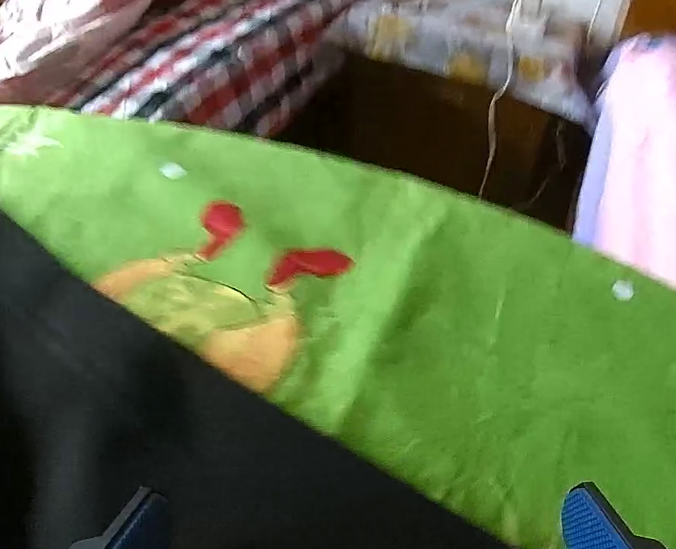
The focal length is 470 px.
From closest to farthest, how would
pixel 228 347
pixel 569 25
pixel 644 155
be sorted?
pixel 228 347, pixel 644 155, pixel 569 25

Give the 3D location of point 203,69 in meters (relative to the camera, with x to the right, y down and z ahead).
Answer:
(-0.234, -0.364, 0.744)

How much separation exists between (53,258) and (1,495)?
113 millimetres

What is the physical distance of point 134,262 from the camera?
0.205 meters

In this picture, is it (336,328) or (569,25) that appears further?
(569,25)

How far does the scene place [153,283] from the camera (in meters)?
0.196

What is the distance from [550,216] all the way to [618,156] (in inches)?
19.45

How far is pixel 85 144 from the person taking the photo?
0.912 ft

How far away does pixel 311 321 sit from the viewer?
17.9 centimetres

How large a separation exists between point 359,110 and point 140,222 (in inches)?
36.93

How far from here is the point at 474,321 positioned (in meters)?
0.175

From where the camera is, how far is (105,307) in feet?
0.557

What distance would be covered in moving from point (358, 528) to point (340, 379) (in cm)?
6.0

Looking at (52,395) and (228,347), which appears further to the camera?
(228,347)

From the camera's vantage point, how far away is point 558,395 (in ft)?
0.505

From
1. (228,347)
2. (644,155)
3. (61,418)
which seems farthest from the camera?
(644,155)

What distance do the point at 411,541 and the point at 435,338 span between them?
0.080 metres

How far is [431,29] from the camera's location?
0.878 metres

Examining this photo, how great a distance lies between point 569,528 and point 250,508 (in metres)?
0.086

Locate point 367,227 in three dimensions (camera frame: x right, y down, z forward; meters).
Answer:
(0.013, -0.021, 0.208)

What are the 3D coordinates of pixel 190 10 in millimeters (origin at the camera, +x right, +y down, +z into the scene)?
(-356, -652, 968)

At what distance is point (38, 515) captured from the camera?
4.47 inches

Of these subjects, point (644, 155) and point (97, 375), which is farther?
point (644, 155)
